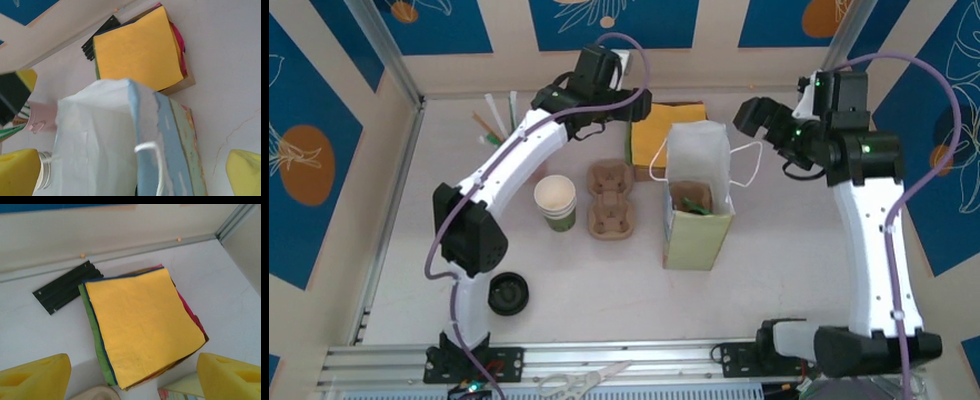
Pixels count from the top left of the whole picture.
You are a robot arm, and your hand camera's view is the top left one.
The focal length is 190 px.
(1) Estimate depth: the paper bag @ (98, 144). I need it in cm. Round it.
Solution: Roughly 30 cm from the viewpoint.
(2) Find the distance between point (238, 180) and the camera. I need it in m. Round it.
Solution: Roughly 0.09 m from the viewpoint.
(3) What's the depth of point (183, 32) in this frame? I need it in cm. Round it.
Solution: The depth is 46 cm.
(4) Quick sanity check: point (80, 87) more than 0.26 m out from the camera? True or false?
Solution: true
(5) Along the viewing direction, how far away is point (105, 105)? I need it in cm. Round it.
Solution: It's about 31 cm away.
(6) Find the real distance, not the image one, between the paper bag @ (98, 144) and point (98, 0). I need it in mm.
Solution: Straight line: 463 mm.
